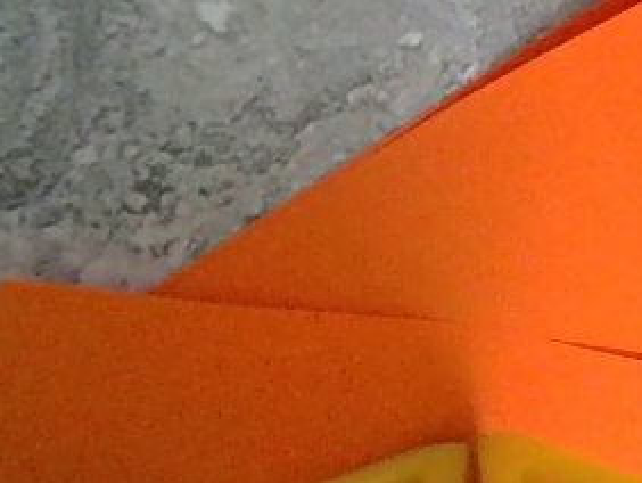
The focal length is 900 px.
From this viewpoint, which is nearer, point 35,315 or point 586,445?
point 35,315

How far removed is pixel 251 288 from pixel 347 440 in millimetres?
17

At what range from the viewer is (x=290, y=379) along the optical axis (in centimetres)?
7.4

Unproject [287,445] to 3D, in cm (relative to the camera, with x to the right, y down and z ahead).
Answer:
(-0.2, 1.6, 7.6)

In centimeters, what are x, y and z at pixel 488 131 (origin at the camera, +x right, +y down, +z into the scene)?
(1.5, -1.0, 7.8)

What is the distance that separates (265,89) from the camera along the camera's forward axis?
2.66 inches

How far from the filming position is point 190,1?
0.062 m

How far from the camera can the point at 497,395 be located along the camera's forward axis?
0.086 meters

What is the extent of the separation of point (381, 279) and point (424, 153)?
0.011 metres

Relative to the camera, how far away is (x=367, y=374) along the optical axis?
0.255 ft

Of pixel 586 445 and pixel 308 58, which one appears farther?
pixel 586 445

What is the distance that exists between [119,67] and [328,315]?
26 millimetres

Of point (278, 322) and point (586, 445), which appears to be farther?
point (586, 445)

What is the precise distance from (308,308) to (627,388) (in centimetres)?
4.1

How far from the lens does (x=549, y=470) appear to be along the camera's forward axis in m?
0.080

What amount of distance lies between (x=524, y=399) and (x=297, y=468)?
0.080 feet

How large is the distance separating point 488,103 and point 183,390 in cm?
3.4

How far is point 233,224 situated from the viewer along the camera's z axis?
0.070m

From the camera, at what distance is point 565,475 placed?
0.260 ft

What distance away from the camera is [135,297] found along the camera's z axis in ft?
0.216

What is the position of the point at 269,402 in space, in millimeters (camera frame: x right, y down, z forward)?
(-4, 13, 74)
